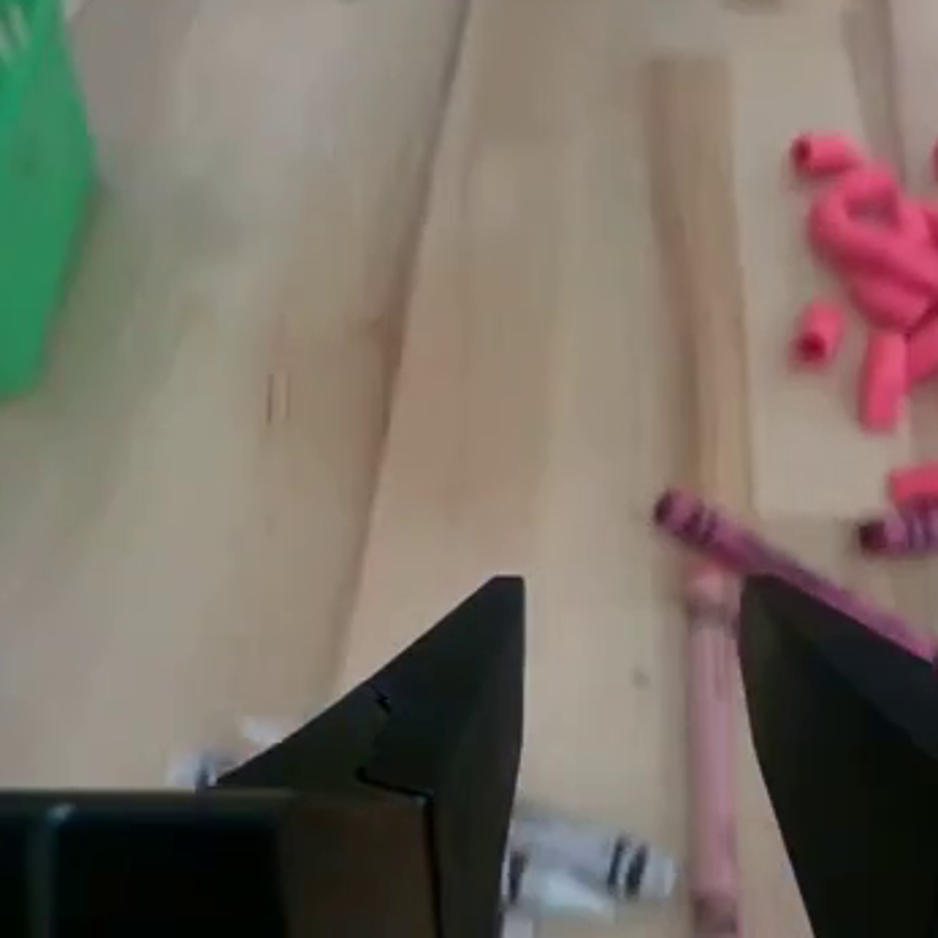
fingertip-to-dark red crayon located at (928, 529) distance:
122 mm
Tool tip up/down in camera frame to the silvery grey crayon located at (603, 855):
Down
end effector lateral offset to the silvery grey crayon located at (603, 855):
Left: 3 mm
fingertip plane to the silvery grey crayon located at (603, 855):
35 mm
